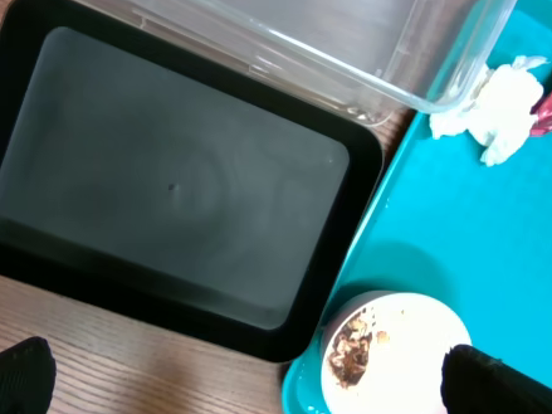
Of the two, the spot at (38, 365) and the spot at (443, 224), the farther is the spot at (443, 224).
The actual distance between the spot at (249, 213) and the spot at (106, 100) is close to 13.6cm.
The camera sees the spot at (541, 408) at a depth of 6.8cm.
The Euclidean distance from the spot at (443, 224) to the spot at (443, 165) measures 5.0cm.
